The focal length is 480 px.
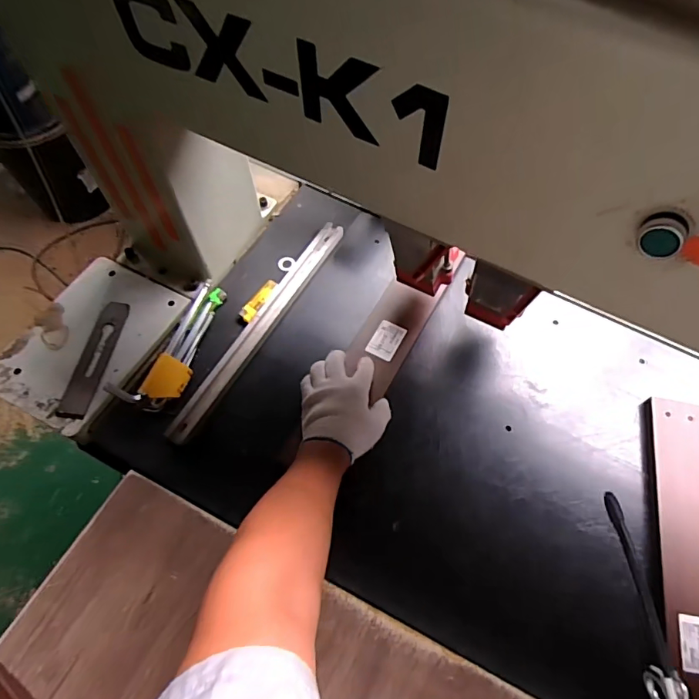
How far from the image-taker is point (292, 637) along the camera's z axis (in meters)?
0.325

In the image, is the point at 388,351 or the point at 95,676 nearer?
the point at 95,676

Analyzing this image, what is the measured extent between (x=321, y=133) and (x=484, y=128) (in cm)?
13.7

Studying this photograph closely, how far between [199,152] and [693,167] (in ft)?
1.791

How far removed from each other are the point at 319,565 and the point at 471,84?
0.387 metres

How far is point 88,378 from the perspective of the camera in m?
0.703

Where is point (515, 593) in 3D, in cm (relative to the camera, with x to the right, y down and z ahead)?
(20.6, 30.2, 54.9)

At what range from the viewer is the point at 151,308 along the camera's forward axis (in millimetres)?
745

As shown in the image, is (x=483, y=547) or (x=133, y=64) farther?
(x=483, y=547)

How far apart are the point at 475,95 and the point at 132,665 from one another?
2.143 feet

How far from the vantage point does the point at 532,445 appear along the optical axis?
646 mm

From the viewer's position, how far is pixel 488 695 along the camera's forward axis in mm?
491

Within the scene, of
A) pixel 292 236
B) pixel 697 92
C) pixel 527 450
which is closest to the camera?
pixel 697 92

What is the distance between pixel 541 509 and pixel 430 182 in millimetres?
436

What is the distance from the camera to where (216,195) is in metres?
0.706

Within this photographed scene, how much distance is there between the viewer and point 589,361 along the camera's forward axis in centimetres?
71.3

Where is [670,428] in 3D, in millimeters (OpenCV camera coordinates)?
(448, 111, 624)

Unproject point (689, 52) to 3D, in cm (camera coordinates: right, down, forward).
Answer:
(17.8, -15.4, 25.1)

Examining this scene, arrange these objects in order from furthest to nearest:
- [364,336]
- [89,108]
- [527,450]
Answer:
[364,336] → [527,450] → [89,108]

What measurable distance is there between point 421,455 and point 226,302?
0.382 metres

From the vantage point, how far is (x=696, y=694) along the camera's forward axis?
0.477m

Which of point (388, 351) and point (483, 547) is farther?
point (388, 351)

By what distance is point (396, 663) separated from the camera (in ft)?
1.673
